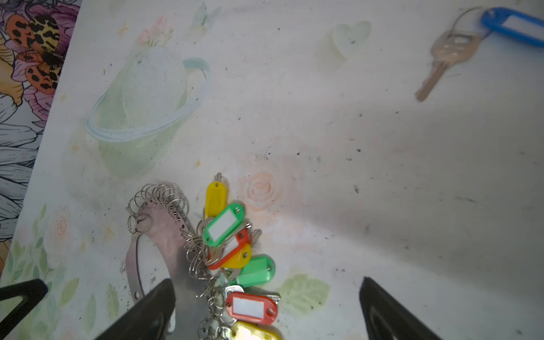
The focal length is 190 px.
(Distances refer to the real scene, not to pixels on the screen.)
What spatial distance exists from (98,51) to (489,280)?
0.60 m

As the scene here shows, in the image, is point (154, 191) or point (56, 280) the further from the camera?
point (56, 280)

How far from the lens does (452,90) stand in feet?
0.46

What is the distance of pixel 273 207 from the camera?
0.18m

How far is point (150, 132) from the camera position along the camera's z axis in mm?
272

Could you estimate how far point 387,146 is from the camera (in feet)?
0.50

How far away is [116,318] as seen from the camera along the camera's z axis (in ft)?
0.81

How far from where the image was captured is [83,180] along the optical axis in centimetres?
32.4

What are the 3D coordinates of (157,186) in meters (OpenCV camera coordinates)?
(-0.142, 0.009, 0.249)

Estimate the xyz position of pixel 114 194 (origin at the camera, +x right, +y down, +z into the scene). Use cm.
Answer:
(-22.6, 2.0, 28.5)

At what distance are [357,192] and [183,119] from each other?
221 mm

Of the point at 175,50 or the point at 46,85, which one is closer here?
the point at 175,50

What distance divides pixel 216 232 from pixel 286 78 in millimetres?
165

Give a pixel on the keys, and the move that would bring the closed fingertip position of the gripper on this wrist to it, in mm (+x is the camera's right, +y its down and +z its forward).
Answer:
(453, 47), offset (142, -144, 50)

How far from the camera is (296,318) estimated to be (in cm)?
16.3

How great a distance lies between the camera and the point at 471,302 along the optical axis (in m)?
0.12

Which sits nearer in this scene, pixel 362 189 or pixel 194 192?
pixel 362 189
